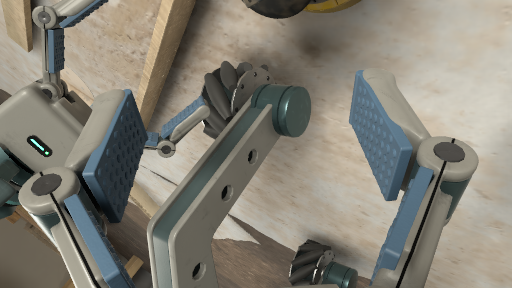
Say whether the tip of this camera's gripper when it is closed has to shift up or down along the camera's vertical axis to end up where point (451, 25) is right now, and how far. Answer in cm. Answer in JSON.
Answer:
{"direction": "up", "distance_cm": 9.0}

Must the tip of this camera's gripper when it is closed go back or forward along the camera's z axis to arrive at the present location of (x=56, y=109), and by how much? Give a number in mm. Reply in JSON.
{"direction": "forward", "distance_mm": 111}

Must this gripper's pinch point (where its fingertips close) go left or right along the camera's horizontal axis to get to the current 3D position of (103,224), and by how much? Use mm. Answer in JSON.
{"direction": "left", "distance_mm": 45}

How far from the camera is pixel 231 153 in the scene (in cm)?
35.3

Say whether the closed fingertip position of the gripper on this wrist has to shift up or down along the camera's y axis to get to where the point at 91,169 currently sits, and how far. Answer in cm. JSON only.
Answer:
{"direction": "down", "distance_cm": 1.9}

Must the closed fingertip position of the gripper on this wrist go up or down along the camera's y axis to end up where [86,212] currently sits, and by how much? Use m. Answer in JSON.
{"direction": "down", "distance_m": 0.030}

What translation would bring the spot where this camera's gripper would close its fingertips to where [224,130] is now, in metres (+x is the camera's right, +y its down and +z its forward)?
(-0.031, -0.003, 0.248)

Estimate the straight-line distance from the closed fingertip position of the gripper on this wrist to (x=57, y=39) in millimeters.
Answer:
183

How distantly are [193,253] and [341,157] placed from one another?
0.894 ft

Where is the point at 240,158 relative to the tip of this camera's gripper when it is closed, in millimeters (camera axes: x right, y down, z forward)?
(-12, 27, 222)

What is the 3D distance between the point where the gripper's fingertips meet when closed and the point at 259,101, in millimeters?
267

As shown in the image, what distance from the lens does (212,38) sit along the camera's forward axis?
47.3 cm

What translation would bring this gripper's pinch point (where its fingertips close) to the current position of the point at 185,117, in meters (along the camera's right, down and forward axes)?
(-0.052, -0.009, 0.141)

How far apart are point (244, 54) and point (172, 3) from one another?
0.113 meters

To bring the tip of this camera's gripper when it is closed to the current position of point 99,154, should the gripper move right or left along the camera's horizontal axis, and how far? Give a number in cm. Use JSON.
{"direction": "left", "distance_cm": 4.3}

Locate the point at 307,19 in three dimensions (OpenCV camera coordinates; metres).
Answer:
(0.055, -0.133, 0.374)

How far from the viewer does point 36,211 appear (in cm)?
9.1

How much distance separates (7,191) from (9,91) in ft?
4.097

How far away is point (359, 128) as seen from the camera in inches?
5.28

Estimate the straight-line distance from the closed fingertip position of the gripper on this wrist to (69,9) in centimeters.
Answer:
17.4
